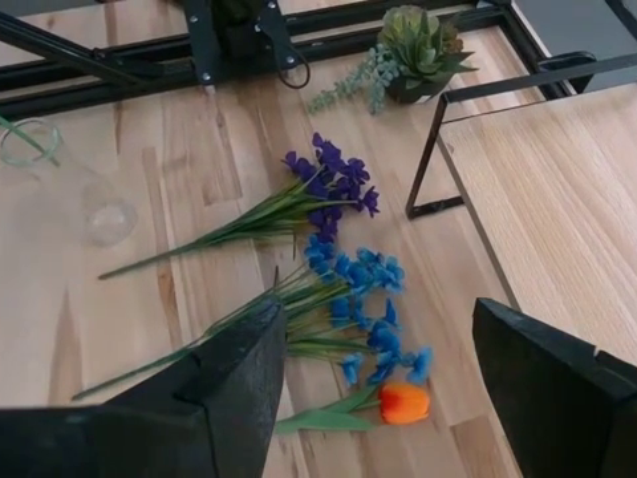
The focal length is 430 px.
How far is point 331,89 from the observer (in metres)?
0.551

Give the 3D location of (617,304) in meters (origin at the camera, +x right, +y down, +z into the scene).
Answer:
(0.201, 0.044, 0.273)

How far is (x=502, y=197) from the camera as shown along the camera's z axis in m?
0.310

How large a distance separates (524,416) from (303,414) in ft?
1.092

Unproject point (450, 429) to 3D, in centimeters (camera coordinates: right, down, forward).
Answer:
(12.0, 17.3, 37.9)

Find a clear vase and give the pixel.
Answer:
[88, 199]

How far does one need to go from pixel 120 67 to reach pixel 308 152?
242mm

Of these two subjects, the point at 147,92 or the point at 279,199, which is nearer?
the point at 279,199

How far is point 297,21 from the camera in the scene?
57.9cm

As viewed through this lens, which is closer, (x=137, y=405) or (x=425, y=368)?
(x=137, y=405)

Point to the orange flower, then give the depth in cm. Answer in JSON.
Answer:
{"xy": [405, 401], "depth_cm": 36.4}

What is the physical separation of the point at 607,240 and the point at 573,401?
11.19 inches

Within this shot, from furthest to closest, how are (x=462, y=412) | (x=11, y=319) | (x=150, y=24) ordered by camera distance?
(x=150, y=24), (x=11, y=319), (x=462, y=412)

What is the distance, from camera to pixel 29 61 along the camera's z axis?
561mm

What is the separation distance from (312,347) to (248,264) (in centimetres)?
11.2

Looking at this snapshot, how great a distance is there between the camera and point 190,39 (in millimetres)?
557

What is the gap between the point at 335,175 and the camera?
0.460 meters

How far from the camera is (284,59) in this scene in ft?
1.775

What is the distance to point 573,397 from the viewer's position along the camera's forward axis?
64mm
